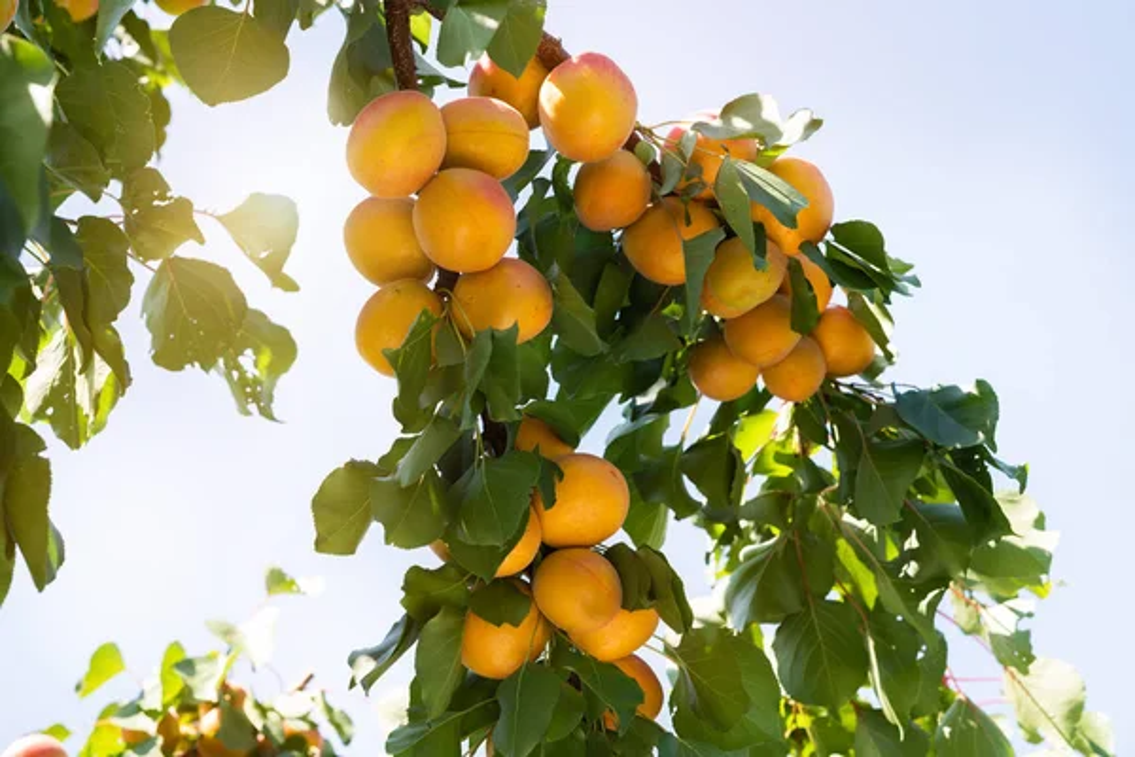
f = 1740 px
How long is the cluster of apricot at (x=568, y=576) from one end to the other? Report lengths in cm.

14.0 cm

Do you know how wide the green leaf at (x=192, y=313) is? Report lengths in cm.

5.4 cm

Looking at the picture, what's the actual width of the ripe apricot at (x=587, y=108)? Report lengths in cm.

4.6 cm

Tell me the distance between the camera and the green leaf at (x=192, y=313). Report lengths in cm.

88.6 cm

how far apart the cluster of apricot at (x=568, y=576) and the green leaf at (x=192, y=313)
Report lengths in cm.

25.2 cm

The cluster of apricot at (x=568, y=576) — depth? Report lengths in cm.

77.6 cm

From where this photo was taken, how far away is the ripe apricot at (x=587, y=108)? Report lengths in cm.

81.6 cm

